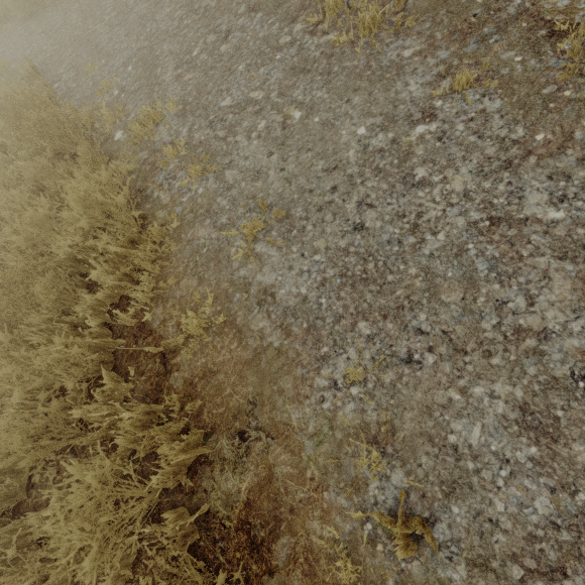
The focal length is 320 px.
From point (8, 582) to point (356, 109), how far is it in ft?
14.8

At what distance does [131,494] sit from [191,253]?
1929 millimetres

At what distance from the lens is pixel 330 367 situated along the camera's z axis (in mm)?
2126

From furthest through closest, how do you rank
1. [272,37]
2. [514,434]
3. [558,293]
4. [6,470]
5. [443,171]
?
[272,37]
[6,470]
[443,171]
[558,293]
[514,434]

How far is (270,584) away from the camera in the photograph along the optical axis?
1852 mm

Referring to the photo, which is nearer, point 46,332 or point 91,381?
point 91,381

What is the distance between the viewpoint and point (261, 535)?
196 cm

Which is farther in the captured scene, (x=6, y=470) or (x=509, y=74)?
(x=6, y=470)

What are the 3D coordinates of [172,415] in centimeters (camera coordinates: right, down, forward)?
(-91, 93, 245)

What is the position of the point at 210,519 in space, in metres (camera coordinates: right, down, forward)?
(-0.54, 1.49, 2.12)

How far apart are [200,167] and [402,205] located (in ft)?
7.11

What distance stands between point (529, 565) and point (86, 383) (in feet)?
10.4

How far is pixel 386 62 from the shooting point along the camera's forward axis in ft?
9.24

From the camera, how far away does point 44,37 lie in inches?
294

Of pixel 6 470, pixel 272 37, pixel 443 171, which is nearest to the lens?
pixel 443 171

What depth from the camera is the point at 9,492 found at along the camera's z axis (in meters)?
2.82

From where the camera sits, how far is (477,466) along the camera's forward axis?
164 centimetres

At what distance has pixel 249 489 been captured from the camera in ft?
6.83

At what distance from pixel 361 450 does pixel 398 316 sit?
32.9 inches

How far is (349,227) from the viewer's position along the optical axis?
95.2 inches

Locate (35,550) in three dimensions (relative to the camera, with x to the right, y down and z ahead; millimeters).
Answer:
(-2056, 2063, 2590)

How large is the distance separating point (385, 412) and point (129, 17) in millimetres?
7532

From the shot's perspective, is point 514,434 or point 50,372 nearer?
point 514,434
